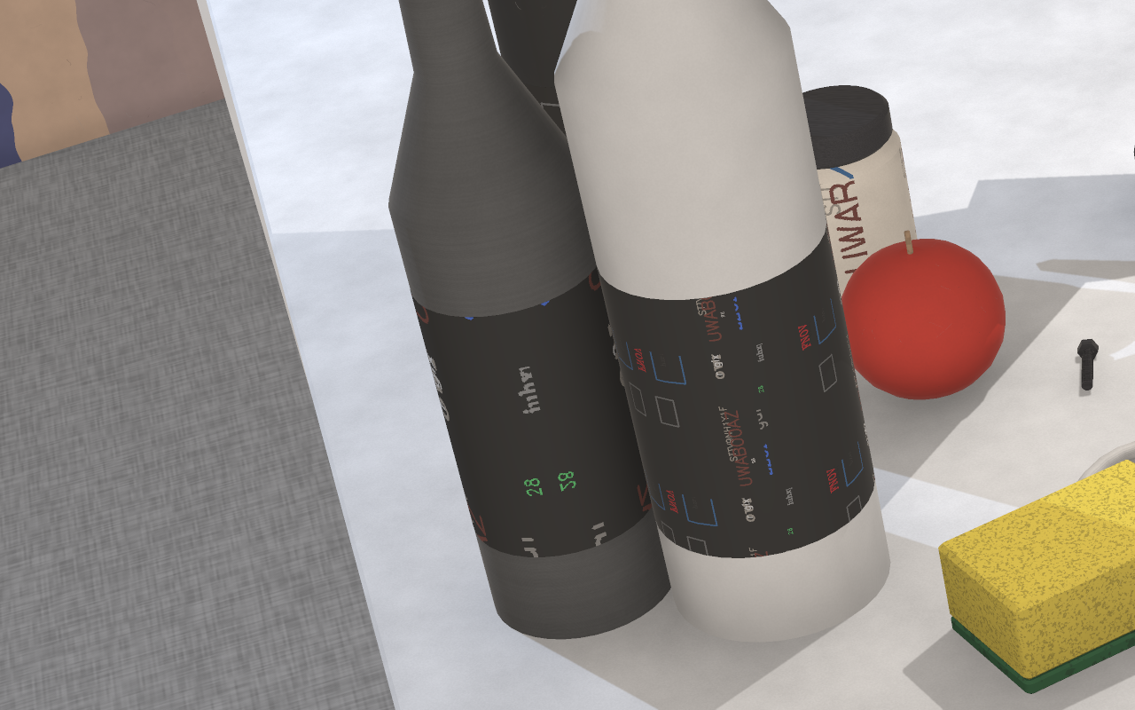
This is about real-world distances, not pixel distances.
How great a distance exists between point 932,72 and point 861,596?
47.3cm

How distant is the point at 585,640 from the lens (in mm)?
1223

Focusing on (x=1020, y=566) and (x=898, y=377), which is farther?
(x=898, y=377)

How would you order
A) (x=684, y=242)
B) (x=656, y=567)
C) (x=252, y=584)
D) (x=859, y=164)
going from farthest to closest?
(x=252, y=584)
(x=859, y=164)
(x=656, y=567)
(x=684, y=242)

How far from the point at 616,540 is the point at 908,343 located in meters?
0.17

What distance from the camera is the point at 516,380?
3.826 feet

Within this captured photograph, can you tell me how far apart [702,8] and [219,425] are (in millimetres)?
2302

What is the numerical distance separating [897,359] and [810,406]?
14.8cm

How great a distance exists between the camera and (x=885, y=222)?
53.89 inches

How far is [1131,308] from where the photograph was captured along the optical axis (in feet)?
4.45

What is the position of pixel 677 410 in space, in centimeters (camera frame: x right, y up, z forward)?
(4.1, -2.1, 115.1)

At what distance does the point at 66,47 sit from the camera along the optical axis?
400.9cm

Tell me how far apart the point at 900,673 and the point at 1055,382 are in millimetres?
206

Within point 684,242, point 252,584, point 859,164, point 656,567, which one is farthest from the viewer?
point 252,584

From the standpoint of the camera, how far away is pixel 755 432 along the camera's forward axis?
114.8 centimetres

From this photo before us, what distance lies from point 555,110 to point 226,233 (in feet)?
8.09

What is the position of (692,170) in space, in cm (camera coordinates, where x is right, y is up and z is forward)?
(4.5, 6.5, 109.5)

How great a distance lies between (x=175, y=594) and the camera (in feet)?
10.04

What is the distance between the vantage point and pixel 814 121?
53.70 inches

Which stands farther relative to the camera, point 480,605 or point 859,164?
point 859,164

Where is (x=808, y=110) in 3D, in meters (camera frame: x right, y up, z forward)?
(0.107, 0.109, 1.375)

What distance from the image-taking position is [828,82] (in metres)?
1.61

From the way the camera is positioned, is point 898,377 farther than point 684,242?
Yes
